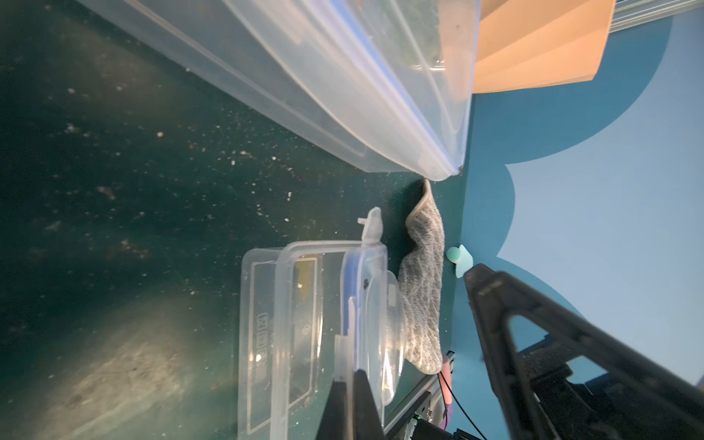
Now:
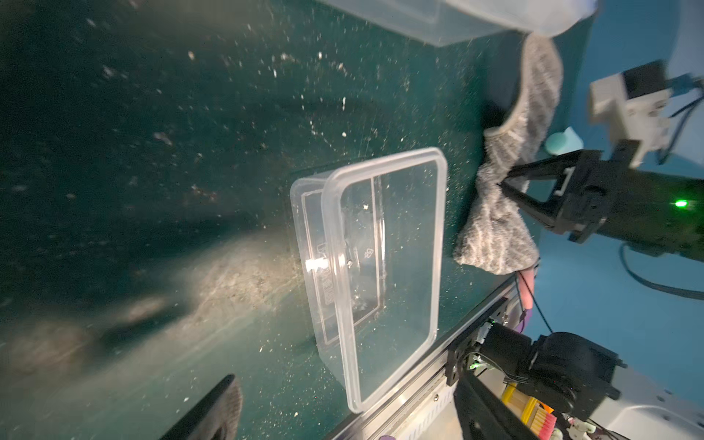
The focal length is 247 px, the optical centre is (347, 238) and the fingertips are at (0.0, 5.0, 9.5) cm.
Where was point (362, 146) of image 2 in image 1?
[301, 232]
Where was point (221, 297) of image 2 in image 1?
[117, 371]
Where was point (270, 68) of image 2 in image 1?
[229, 158]
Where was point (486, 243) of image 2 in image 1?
[410, 329]
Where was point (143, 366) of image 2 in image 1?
out of view
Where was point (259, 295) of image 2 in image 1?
[167, 371]
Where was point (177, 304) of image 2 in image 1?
[53, 375]
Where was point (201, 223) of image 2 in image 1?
[120, 280]
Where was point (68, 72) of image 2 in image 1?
[27, 119]
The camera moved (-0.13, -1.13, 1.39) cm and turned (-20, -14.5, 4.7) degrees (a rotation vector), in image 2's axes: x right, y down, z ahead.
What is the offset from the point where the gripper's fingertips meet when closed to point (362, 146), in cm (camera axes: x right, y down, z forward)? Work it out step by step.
Match in image 1: (301, 232)
Lens distortion: small
With the camera's turn undone = (301, 232) rotated by (20, 14.5, -4.7) degrees = (360, 143)
Parallax in y = 143 - 146 = -3 px, too small to triangulate
Estimated depth ~ 16.1 cm
Right of the camera ~ 1.0 cm
Down from the camera ~ -5.6 cm
Offset = (right, down, depth) - fingertips = (1.0, -5.6, 16.1) - (0.0, 5.0, 9.5) = (1.0, -10.6, 6.6) cm
Between the fingers? no
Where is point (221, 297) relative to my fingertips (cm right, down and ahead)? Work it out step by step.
Match in image 1: (117, 371)
Lens distortion: small, but non-square pixels can throw off triangulation
Estimated depth ~ 12.5 cm
Right of the camera ~ -6.4 cm
Down from the camera ~ 2.8 cm
Offset = (right, down, depth) - fingertips = (-6.4, 2.8, 12.5) - (0.0, 5.0, 9.5) = (-6.4, -2.2, 3.0) cm
Between the fingers? no
